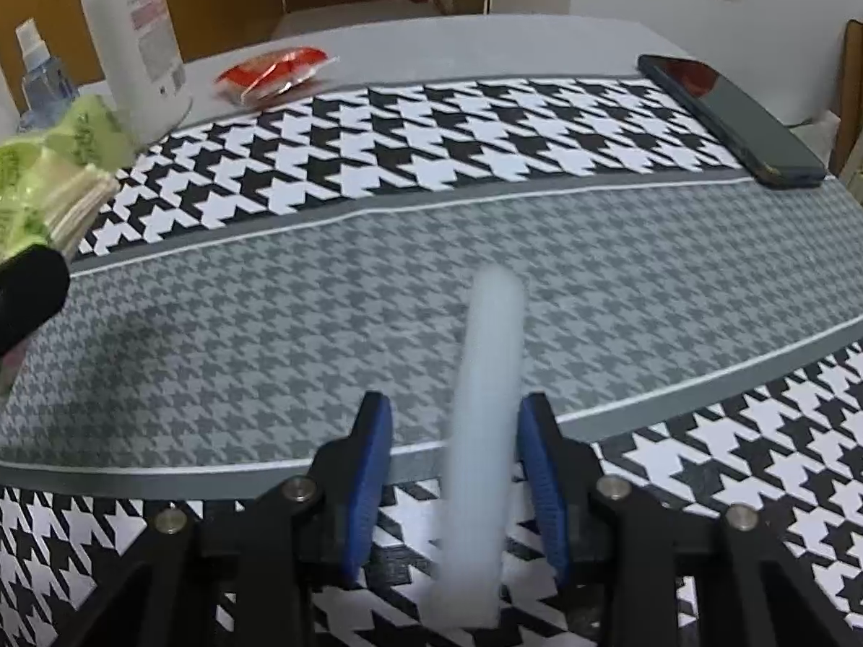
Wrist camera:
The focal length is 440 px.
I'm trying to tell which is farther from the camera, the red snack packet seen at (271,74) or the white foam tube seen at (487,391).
The red snack packet.
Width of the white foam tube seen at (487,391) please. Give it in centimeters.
1.8 centimeters.
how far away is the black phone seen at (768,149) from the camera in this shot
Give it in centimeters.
21.8 centimeters.
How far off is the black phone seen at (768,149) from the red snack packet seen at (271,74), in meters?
0.325 meters.
